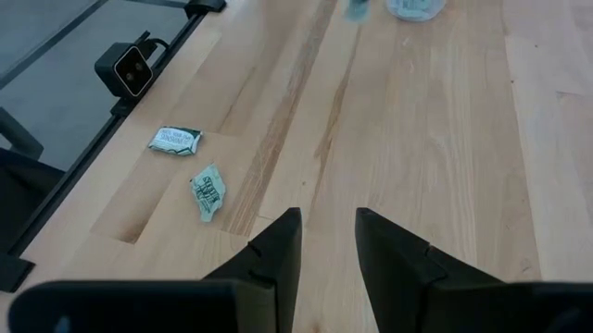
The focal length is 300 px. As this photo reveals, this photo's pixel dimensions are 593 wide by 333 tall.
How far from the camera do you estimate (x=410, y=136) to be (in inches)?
12.27

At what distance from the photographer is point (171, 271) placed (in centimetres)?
24.5

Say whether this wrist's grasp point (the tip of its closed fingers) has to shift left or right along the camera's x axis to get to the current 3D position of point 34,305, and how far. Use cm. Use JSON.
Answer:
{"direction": "left", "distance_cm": 4.2}

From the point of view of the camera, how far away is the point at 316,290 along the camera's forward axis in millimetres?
234

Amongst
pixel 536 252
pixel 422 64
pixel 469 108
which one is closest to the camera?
pixel 536 252

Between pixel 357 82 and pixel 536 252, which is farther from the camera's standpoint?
pixel 357 82

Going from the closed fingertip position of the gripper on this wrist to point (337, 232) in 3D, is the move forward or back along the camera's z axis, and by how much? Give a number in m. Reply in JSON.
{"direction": "forward", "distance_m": 0.150}

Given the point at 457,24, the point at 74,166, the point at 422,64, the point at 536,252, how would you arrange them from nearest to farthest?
the point at 536,252 → the point at 74,166 → the point at 422,64 → the point at 457,24

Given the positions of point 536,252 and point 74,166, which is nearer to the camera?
point 536,252

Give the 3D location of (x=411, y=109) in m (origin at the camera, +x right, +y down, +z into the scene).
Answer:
(0.127, -0.065, 0.332)

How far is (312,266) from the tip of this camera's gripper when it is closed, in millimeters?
148

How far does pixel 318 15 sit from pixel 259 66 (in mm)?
135

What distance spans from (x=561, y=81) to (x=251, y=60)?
1.225 ft

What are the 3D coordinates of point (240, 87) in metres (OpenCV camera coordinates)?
(-0.068, -0.096, 0.356)

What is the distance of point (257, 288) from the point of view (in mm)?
43

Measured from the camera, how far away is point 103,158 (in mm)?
306

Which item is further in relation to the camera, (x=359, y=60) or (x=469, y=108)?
(x=359, y=60)

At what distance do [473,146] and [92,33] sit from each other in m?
2.32

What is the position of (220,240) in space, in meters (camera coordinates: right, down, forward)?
(-0.067, 0.062, 0.258)

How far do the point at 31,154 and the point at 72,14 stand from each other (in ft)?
5.79

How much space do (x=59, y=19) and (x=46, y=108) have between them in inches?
34.62

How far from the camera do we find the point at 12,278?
9.49 inches

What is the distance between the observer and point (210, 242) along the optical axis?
0.26 m

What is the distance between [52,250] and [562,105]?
532mm

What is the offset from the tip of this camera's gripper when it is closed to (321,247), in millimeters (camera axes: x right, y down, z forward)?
(10, 48, 143)

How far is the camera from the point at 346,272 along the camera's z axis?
0.24 metres

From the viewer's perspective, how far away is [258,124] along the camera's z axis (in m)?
0.33
